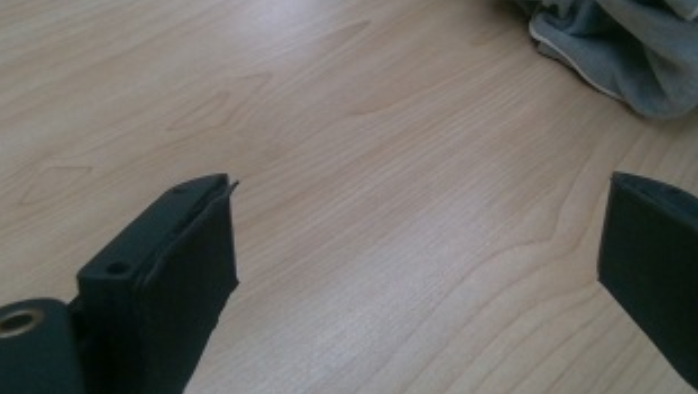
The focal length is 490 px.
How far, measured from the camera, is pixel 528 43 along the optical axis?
28.6cm

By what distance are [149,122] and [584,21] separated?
240mm

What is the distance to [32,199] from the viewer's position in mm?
216

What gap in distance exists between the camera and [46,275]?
0.650 ft

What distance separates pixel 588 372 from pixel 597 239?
6.0 cm

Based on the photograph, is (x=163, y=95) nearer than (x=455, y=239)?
No

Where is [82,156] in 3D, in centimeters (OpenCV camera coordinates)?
(-12.3, -1.9, 22.9)

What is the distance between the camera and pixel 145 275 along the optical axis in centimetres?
6.7

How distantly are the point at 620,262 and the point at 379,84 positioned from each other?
0.620 ft

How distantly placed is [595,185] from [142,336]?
8.77 inches

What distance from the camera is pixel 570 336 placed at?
193 millimetres

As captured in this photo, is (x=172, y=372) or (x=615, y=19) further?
(x=615, y=19)

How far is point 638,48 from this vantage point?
0.852 feet

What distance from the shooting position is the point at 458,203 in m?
0.224

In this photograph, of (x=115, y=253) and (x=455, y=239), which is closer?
(x=115, y=253)

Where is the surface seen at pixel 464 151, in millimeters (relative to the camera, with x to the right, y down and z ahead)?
(58, -23, 240)

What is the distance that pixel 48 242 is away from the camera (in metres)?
0.206
